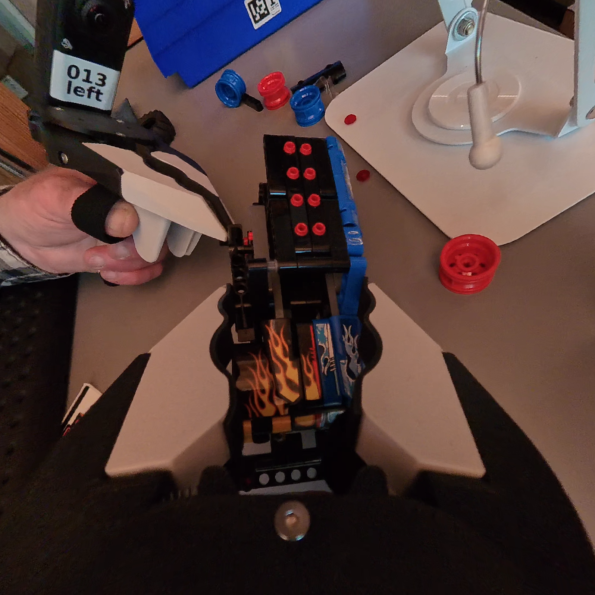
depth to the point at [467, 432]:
6.7 cm
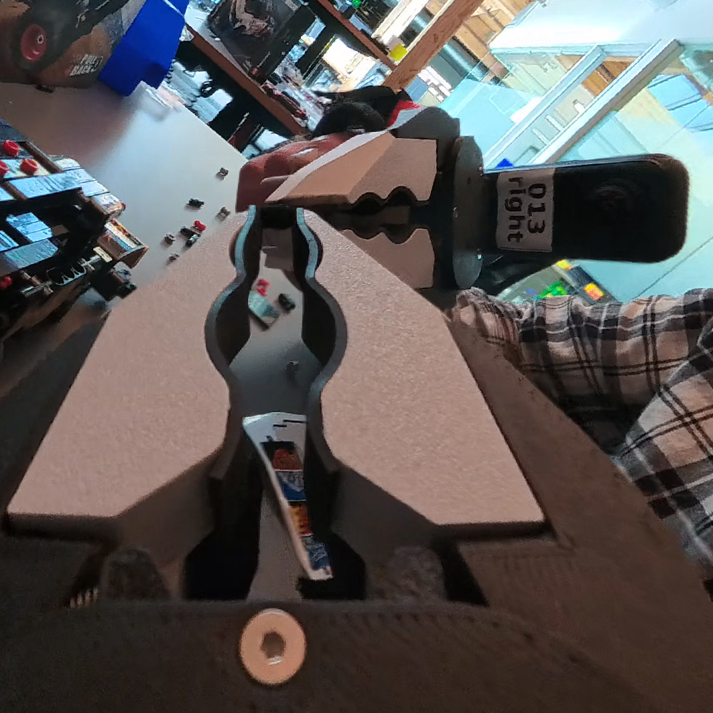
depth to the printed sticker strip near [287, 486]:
29.0 cm
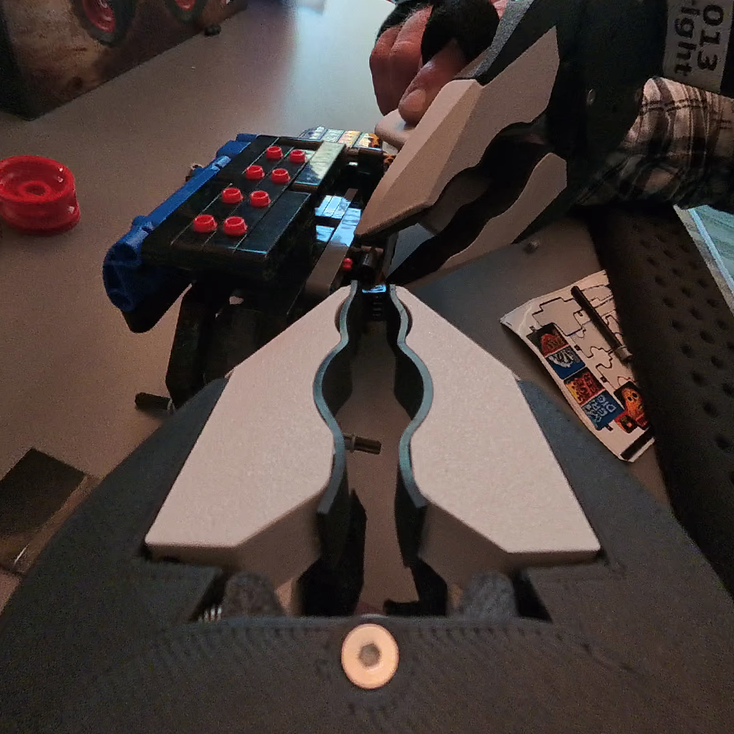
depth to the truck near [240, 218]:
11.9 cm
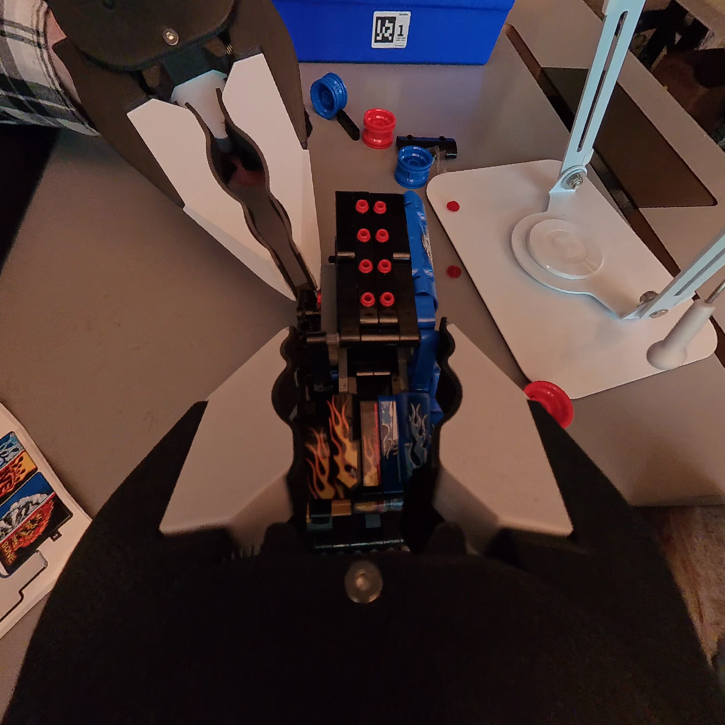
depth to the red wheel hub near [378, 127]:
29.3 cm
